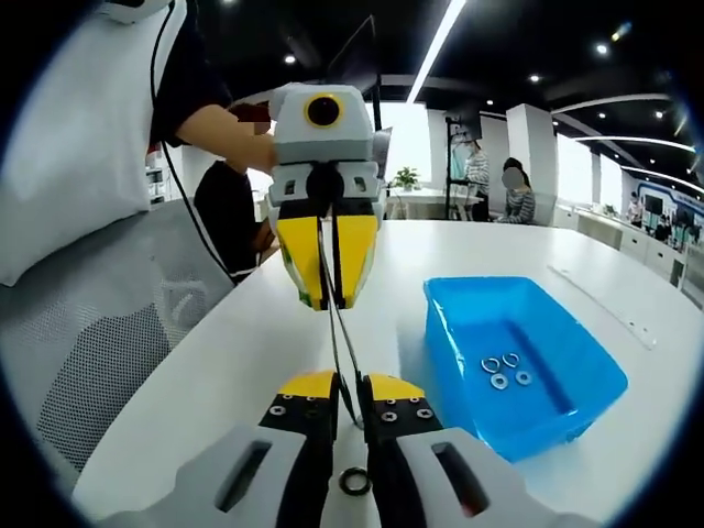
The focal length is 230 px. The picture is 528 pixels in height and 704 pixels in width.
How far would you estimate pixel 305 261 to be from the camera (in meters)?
0.09

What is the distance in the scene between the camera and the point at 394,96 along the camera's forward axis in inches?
133.65

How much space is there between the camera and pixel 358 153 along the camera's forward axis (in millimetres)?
166

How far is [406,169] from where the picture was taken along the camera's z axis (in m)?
3.04

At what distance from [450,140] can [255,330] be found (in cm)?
207.8

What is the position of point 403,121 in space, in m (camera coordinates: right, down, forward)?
(0.930, -2.763, 3.656)

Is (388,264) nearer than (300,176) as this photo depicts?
No

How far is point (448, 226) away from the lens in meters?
0.69

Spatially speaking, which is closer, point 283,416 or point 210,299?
point 283,416

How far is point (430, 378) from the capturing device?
6.27 inches

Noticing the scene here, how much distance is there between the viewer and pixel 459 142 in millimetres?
1644

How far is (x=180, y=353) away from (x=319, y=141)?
241 millimetres

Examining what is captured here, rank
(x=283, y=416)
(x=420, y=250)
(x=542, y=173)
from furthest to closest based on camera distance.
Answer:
1. (x=542, y=173)
2. (x=420, y=250)
3. (x=283, y=416)

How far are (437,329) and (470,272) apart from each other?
0.22m

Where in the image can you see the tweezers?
(339, 319)

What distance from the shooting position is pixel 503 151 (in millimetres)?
3414

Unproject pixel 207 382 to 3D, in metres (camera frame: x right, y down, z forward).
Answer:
(-0.125, 0.097, 0.152)

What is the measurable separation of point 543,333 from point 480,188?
2.47 m
